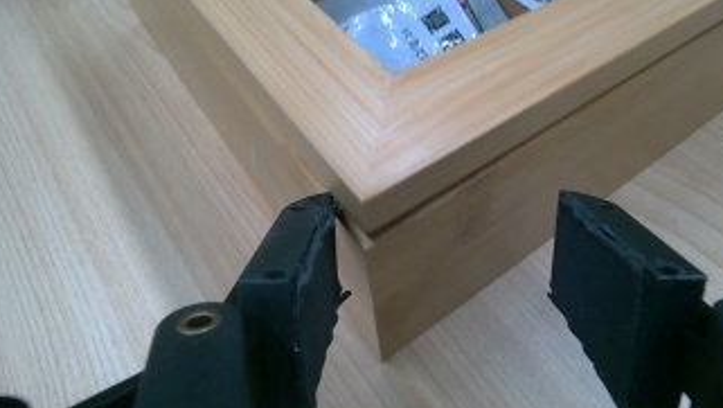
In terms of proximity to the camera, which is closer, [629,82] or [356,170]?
[356,170]

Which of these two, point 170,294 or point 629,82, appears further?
point 170,294

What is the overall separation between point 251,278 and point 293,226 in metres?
0.015

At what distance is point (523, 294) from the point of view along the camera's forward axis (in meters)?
0.167

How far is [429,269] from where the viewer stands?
0.416 ft

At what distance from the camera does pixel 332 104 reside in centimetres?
10.2

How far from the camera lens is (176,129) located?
0.225 meters

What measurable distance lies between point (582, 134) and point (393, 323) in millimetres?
73

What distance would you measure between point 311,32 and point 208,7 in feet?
0.075

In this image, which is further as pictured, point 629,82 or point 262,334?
point 629,82

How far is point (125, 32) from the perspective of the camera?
0.884ft

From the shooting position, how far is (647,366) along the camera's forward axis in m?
0.070

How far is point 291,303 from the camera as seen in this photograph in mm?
69

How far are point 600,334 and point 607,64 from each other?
0.061 meters

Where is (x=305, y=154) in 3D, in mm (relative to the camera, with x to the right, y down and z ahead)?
(-10, -9, 88)

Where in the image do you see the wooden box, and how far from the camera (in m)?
[458, 138], 0.094 m

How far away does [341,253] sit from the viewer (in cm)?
10.5

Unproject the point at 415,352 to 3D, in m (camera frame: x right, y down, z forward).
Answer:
(0.018, 0.048, 0.159)
